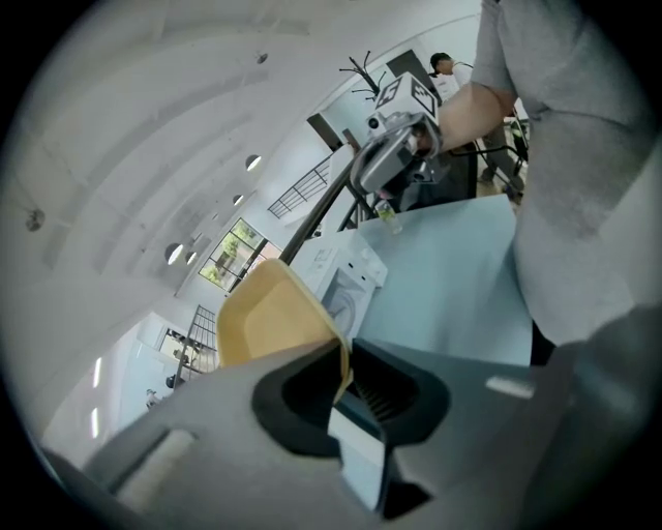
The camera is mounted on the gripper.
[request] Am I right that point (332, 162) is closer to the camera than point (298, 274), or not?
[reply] no
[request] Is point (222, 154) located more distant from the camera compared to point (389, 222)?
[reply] yes
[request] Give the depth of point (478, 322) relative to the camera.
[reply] Roughly 0.32 metres from the viewpoint.
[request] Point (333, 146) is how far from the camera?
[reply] Depth: 4.49 metres.
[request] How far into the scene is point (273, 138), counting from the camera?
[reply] Maybe 4.05 metres.
